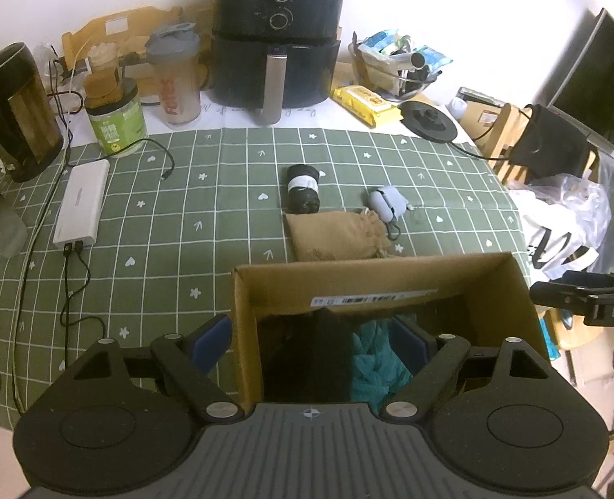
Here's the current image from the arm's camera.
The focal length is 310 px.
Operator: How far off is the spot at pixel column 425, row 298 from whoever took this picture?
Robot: 29.4cm
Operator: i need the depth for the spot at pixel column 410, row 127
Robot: 60.3cm
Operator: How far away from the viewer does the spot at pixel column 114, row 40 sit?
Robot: 59.5cm
